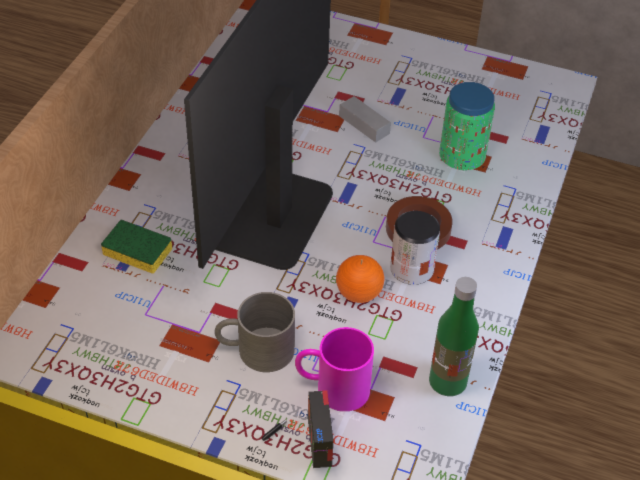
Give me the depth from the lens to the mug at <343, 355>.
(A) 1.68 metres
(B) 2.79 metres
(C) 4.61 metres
(A)
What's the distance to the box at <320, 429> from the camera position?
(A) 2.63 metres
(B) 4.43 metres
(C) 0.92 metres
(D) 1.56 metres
(D)
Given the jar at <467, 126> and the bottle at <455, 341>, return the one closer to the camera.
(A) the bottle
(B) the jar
(A)
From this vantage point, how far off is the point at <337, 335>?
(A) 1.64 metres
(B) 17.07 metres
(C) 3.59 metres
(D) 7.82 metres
(A)
